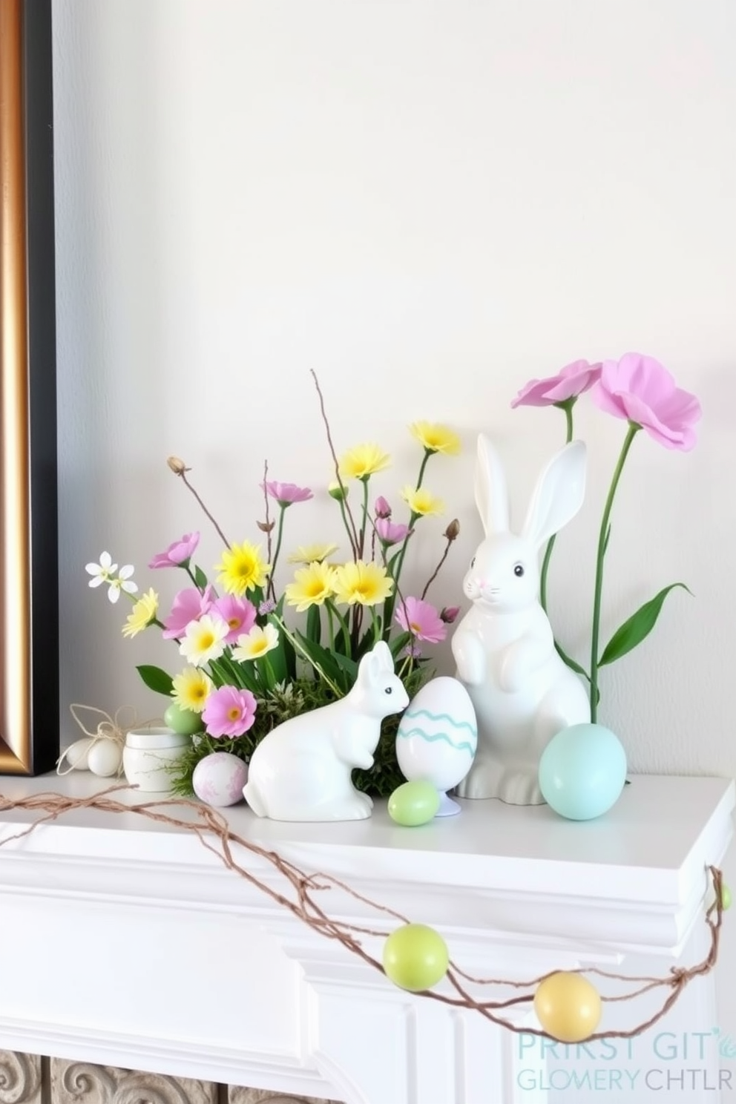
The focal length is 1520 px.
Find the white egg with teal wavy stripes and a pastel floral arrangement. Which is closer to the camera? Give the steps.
White egg with teal wavy stripes: pixel (438, 737), depth: about 117.7 cm
Pastel floral arrangement: pixel (318, 605), depth: about 136.9 cm
Comparison: 117.7 < 136.9
Closer to the camera: white egg with teal wavy stripes
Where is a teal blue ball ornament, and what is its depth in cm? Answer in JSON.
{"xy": [583, 771], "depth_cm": 113.3}
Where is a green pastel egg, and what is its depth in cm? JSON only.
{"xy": [415, 957], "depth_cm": 100.1}
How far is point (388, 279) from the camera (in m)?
1.41
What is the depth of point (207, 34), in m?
1.50
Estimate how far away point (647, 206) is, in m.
1.33
